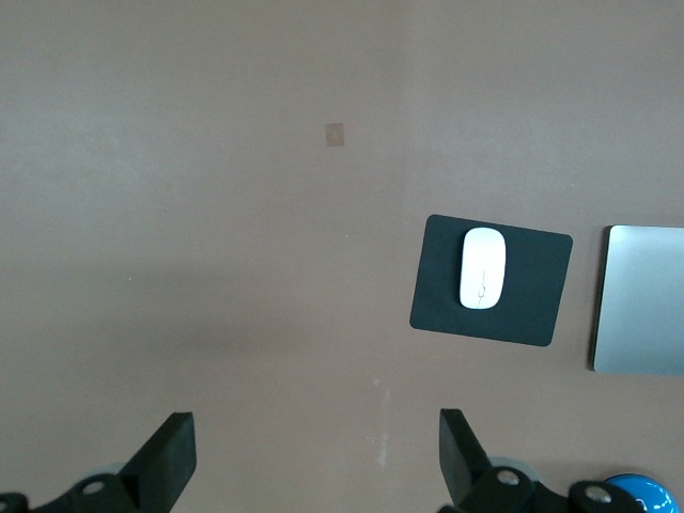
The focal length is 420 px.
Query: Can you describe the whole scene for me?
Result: A white computer mouse rests on a dark pad on a plain beige-grey surface, with a flat silver device to its right. Part of a shiny blue object shows at the bottom right, and black gripper parts reach in from the bottom edge. Most of the left side of the surface is empty.
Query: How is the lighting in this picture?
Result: The lighting is soft and rather dim, with a faint sheen on the surface.
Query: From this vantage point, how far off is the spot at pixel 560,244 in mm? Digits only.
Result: 572
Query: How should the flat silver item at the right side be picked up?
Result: Gently, by its edges, keeping it level
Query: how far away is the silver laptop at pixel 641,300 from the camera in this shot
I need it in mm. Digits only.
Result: 578
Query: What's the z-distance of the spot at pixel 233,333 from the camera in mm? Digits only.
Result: 587
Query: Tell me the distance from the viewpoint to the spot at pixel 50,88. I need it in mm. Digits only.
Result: 545
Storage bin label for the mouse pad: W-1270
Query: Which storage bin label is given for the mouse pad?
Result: W-1270
